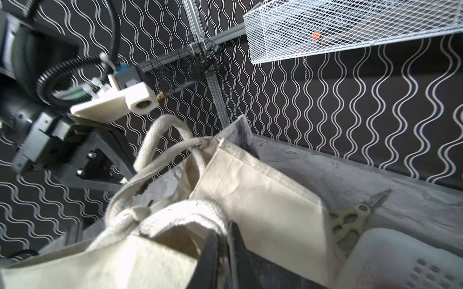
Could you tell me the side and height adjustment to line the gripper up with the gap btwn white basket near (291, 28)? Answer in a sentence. That's 0.135 m to the right and 0.129 m up.
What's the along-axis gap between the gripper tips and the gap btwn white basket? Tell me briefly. Looks like 0.306 m.
